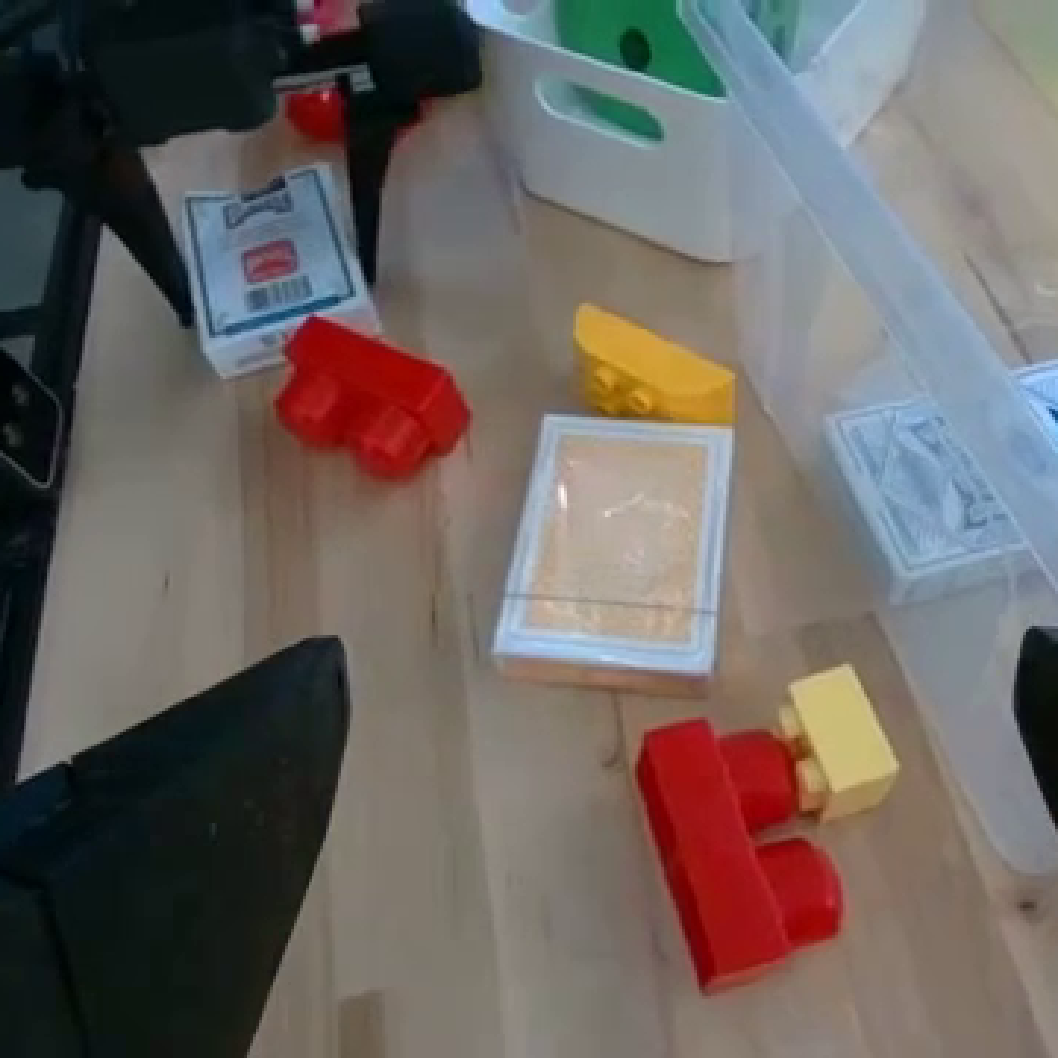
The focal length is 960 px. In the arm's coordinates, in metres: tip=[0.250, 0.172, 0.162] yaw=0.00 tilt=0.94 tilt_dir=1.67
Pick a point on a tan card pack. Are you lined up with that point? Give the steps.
Tan card pack: at (618, 545)
Spot straight below the gripper: (739, 928)
Gap right in the picture ~ -0.031 m
Gap up in the picture ~ 0.116 m
Picture right, in the arm's axes = (cos(yaw), sin(yaw)) = (cos(0.00), sin(0.00)) = (1.000, 0.000)
Picture up, in the arm's axes = (-sin(yaw), cos(yaw)) = (0.000, 1.000)
Move = gap right * picture right + gap up * picture up = -0.031 * (1.000, 0.000) + 0.116 * (0.000, 1.000) = (-0.031, 0.116) m
Target = tip + move = (0.250, 0.172) + (-0.031, 0.116) = (0.219, 0.288) m
Length of the move = sqrt((-0.031)**2 + 0.116**2) = 0.120 m
Lined up (within 0.02 m)? 0.120 >= 0.02, so no
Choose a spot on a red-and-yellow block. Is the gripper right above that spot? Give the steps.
Red-and-yellow block: at (747, 824)
Spot straight below the gripper: (739, 928)
Gap right in the picture ~ 0.003 m
Gap up in the picture ~ 0.028 m
Picture right, in the arm's axes = (cos(yaw), sin(yaw)) = (cos(0.00), sin(0.00)) = (1.000, 0.000)
Picture up, in the arm's axes = (-sin(yaw), cos(yaw)) = (0.000, 1.000)
Move = gap right * picture right + gap up * picture up = 0.003 * (1.000, 0.000) + 0.028 * (0.000, 1.000) = (0.003, 0.028) m
Target = tip + move = (0.250, 0.172) + (0.003, 0.028) = (0.253, 0.200) m
Length of the move = sqrt(0.003**2 + 0.028**2) = 0.028 m
Lined up (within 0.02 m)? 0.028 >= 0.02, so no
